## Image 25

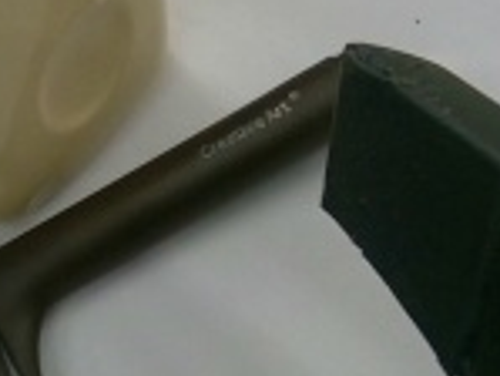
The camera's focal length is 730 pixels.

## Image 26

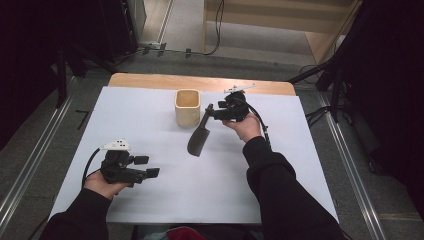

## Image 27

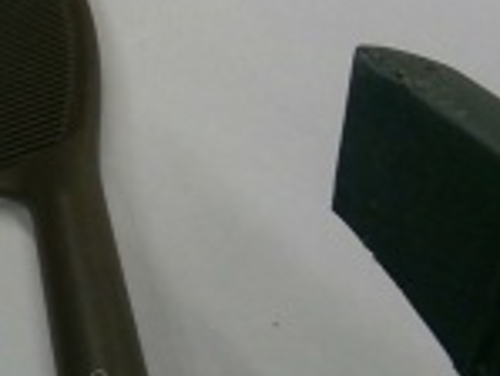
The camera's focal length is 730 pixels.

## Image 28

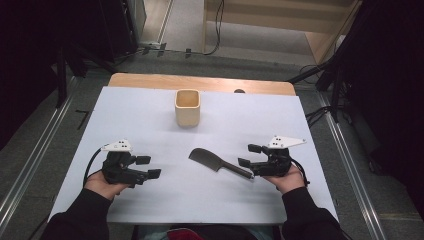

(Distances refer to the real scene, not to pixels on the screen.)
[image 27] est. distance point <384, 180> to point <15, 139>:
11.6 cm
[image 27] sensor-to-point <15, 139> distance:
18.7 cm
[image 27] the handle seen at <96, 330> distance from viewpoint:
14.9 cm
